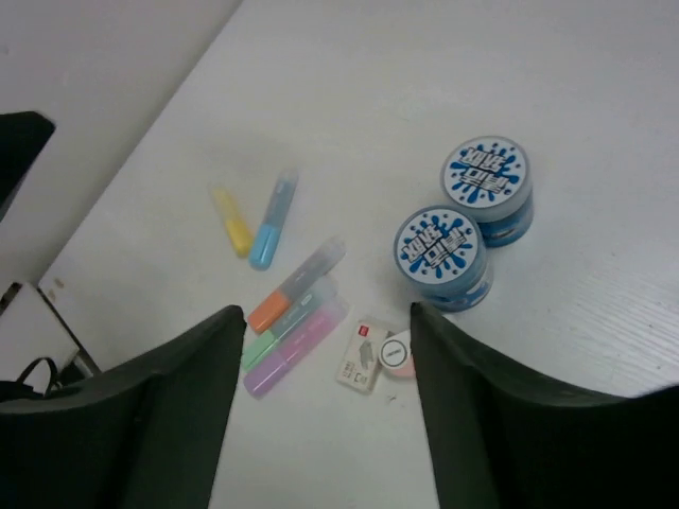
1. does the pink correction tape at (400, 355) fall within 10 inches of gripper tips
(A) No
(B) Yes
(B)
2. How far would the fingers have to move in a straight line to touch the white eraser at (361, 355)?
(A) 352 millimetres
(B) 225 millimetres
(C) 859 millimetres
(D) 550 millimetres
(B)
